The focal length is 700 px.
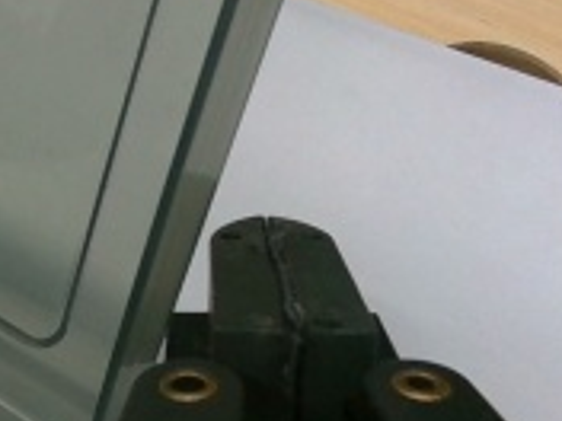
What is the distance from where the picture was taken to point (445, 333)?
143 millimetres

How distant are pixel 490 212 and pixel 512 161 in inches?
0.66

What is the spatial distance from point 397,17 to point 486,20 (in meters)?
0.029

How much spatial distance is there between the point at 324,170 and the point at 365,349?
93 mm

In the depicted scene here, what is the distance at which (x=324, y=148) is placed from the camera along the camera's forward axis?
0.169 metres

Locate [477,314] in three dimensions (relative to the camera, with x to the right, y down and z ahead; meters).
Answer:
(0.040, 0.021, 0.147)

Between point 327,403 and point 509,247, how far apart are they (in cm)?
9.3

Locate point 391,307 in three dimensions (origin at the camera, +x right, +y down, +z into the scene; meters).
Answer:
(0.022, 0.020, 0.145)

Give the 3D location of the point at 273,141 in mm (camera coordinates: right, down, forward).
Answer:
(-2, -16, 169)

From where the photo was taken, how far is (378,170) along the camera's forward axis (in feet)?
0.545

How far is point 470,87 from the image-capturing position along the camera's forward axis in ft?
0.601

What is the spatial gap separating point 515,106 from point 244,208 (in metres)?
0.075

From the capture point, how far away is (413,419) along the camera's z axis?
6.5 centimetres

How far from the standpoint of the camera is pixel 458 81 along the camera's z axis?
0.606 ft

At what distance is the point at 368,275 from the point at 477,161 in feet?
0.140

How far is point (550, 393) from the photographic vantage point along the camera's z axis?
138 mm

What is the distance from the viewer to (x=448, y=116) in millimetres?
177

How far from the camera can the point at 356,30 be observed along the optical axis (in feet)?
0.636
